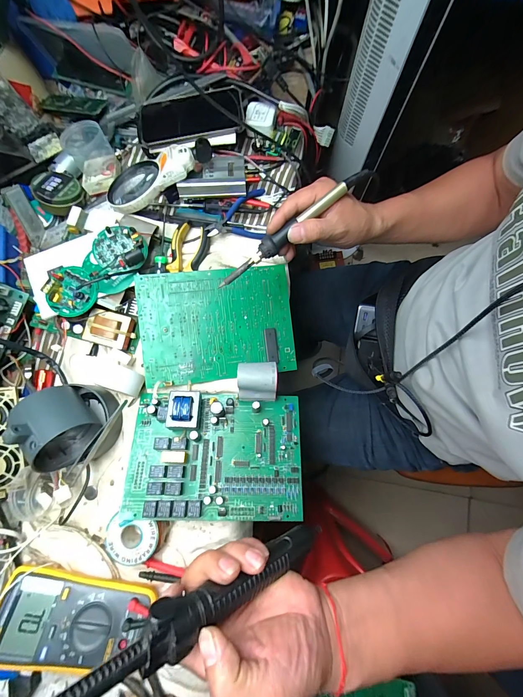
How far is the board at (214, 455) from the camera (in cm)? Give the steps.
Opposite edges: (127, 465), (301, 463)
Real size across the line of sight ≈ 22.7 cm
Apparent size = √((301 - 127)² + (465 - 463)²) = 174 px
Focal length ≈ 290 px
Distance from the camera = focal length · real size / apparent size = 290 · 22.7 / 174 = 37.8 cm
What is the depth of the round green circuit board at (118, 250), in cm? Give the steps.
Opposite edges: (91, 248), (148, 248)
Real size across the line of sight ≈ 8.1 cm
Apparent size = 148 - 91 = 57 px
Distance from the camera = focal length · real size / apparent size = 290 · 8.1 / 57 = 41.2 cm
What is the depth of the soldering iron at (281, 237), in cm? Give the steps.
Opposite edges: (219, 287), (364, 170)
Real size across the line of sight ≈ 21.4 cm
Apparent size = √((364 - 219)² + (287 - 170)²) = 186 px
Distance from the camera = focal length · real size / apparent size = 290 · 21.4 / 186 = 33.4 cm
